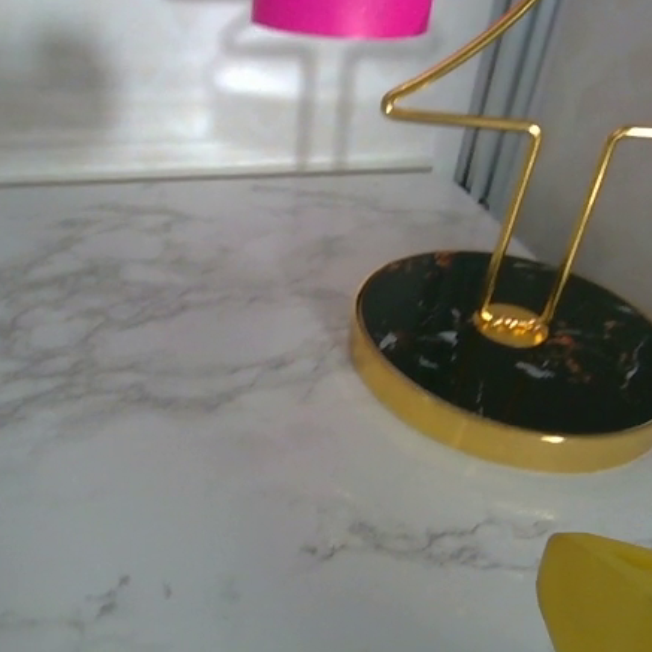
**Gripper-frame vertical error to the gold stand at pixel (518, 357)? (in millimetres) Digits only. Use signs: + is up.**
-53

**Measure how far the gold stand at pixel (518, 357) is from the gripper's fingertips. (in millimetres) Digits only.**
225

